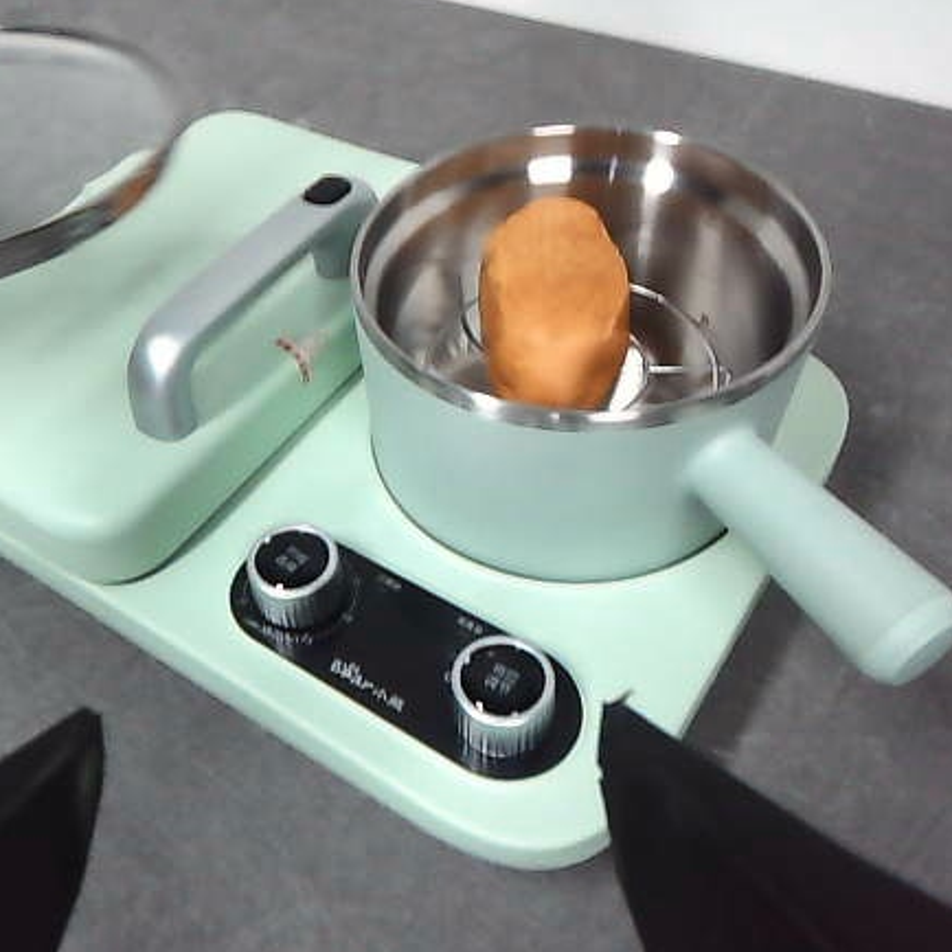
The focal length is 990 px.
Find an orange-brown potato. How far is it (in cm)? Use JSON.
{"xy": [551, 301], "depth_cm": 33.3}
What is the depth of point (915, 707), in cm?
37.4
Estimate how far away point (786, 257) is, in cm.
33.3
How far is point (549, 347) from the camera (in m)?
0.333
